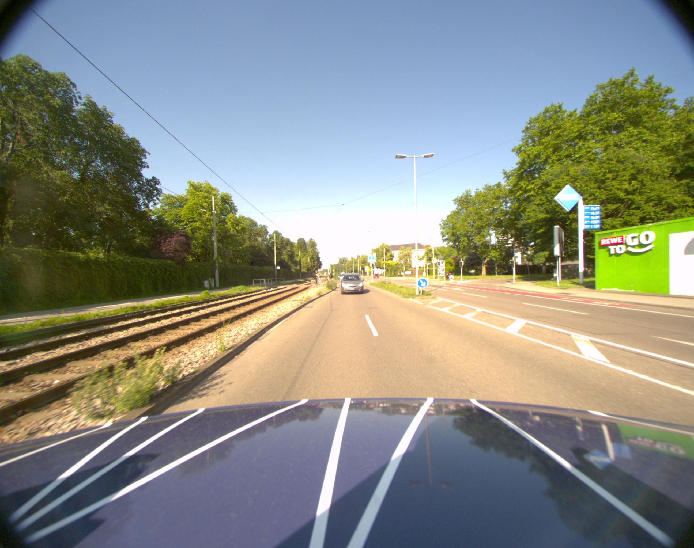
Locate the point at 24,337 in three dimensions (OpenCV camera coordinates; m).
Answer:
(-9.37, 1.75, 7.05)

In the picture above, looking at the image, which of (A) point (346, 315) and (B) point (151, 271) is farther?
(B) point (151, 271)

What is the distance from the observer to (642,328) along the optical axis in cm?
661

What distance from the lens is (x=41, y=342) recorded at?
681 centimetres

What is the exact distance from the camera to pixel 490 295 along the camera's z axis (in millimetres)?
16448

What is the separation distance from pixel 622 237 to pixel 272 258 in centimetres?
5379

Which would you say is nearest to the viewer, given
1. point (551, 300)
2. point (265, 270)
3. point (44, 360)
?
point (44, 360)

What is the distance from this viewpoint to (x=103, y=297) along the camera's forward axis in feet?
47.4

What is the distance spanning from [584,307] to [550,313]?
10.7ft

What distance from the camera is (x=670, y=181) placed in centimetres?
2151

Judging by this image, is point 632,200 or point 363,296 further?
point 632,200

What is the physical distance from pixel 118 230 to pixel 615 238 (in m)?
37.0

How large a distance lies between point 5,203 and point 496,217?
67.7 meters

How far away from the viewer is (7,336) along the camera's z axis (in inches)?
270

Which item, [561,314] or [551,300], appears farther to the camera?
[551,300]

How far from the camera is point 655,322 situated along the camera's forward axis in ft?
24.4

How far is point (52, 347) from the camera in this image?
643 cm

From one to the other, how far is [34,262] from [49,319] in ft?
13.6

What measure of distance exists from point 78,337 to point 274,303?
7.77 metres

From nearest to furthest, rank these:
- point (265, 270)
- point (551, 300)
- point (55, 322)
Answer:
point (55, 322) → point (551, 300) → point (265, 270)

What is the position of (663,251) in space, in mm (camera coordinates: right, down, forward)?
(16251, -1286, 12589)

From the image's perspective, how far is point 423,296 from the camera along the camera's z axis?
48.5 feet

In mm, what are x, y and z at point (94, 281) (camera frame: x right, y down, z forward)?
(-14771, 286, 14151)
